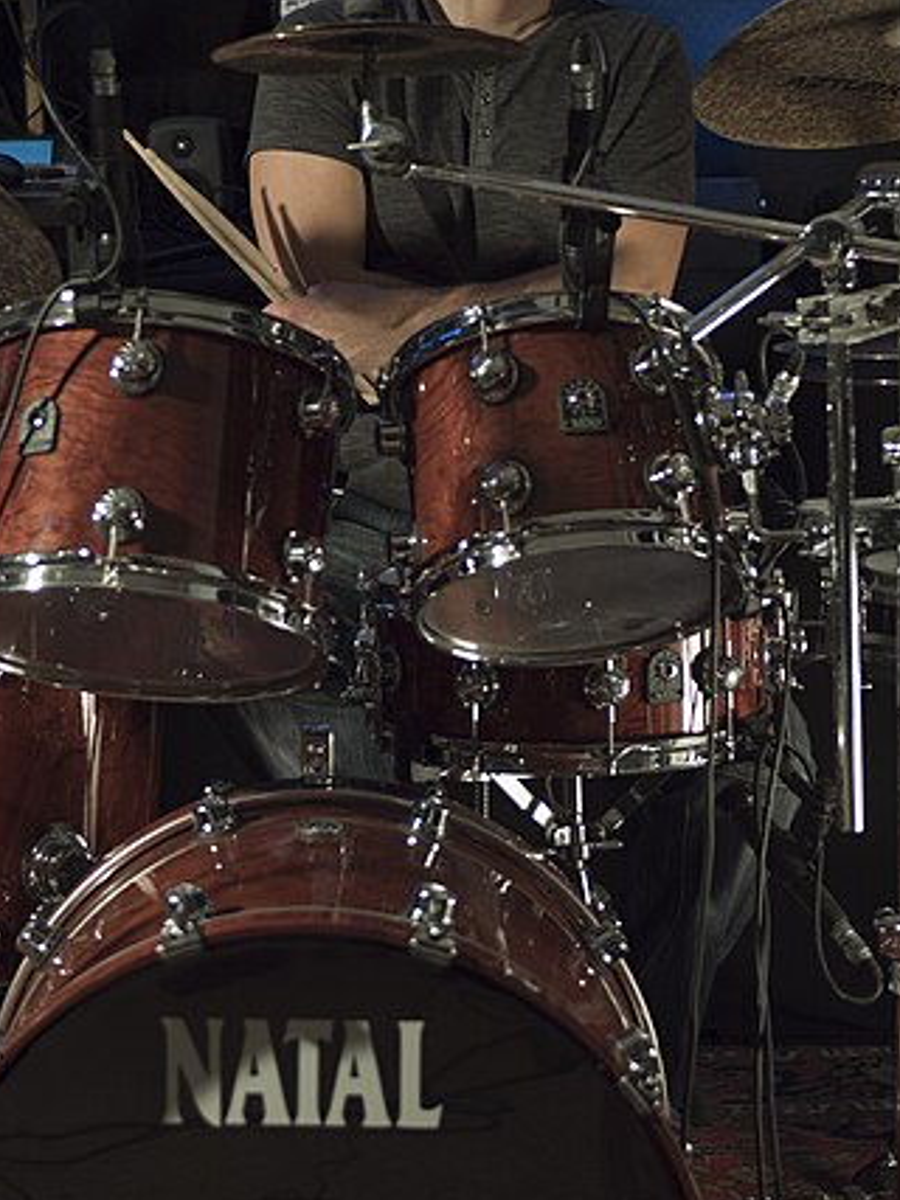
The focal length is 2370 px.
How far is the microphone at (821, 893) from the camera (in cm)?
323.4
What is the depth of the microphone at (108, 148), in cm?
239.5
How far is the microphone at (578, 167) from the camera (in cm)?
248.4
